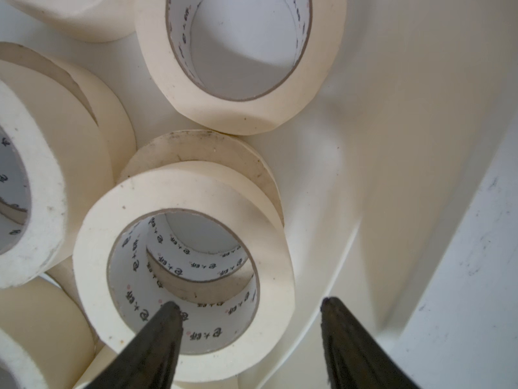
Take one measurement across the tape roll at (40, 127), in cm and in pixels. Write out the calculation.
Physical span: about 10.3 cm
Opposite edges: (22, 66), (22, 283)
Apparent span = 283 - 66 = 217 px
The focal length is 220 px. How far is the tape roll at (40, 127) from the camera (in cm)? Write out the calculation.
Depth = focal length * physical span / apparent span = 220 * 10.3 / 217 = 10.4 cm
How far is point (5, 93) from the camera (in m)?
0.096
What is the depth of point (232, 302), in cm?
14.6
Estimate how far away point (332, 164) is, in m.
0.169
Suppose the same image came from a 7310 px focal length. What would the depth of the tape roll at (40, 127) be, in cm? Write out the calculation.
Depth = focal length * physical span / apparent span = 7310 * 10.3 / 217 = 347.0 cm
